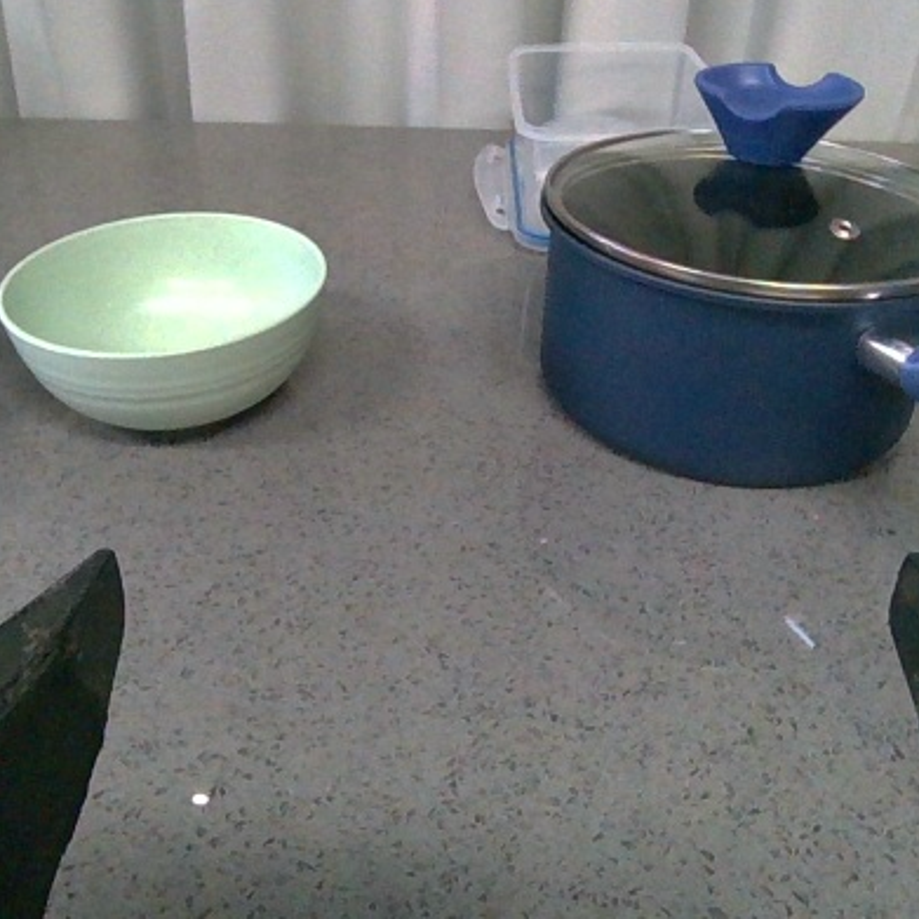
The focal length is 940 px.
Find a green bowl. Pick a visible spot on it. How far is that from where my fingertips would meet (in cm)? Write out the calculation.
Where the fingertips would meet: at (485, 576), depth ≈ 10.0 cm
Green bowl: at (163, 320), depth ≈ 44.7 cm
Forward = object depth - fingertip depth = 44.7 - 10.0 = 34.7 cm
Right of the fingertips ≈ -12.7 cm
Down from the fingertips ≈ -4.4 cm
Total distance = sqrt(forward^2 + right^2 + down^2) = sqrt(34.7^2 + (-12.7)^2 + (-4.4)^2) = 37.2 cm
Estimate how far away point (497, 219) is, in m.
0.581
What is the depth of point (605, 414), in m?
0.372
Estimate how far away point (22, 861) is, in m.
0.080
